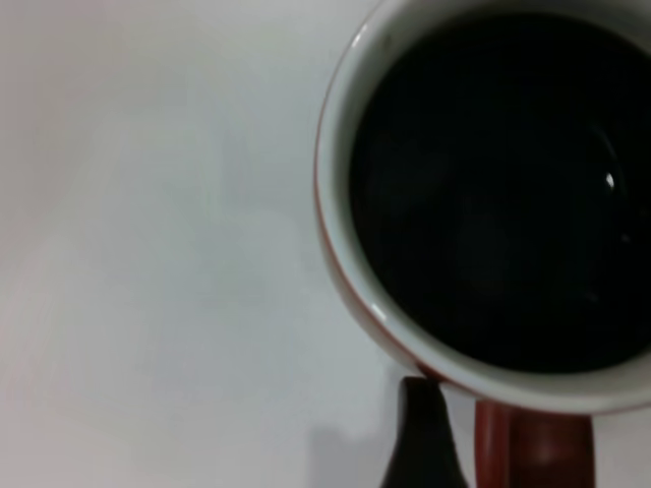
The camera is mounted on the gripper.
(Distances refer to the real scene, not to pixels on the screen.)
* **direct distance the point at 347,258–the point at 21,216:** 147 mm
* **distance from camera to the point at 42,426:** 213 mm
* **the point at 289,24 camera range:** 213 mm
